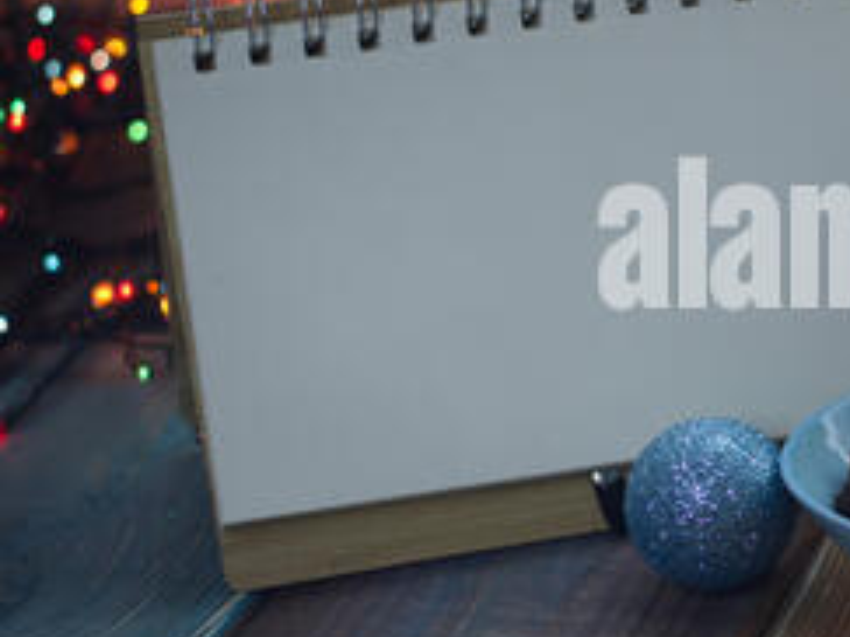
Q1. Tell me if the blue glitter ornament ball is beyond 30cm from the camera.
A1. yes

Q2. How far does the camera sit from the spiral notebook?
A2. approximately 79.7cm

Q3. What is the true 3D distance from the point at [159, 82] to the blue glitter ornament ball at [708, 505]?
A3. approximately 18.3cm

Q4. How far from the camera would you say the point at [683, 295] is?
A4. approximately 80.5cm

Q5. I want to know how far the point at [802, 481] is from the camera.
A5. approximately 74.9cm

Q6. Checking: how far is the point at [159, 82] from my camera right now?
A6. approximately 79.2cm

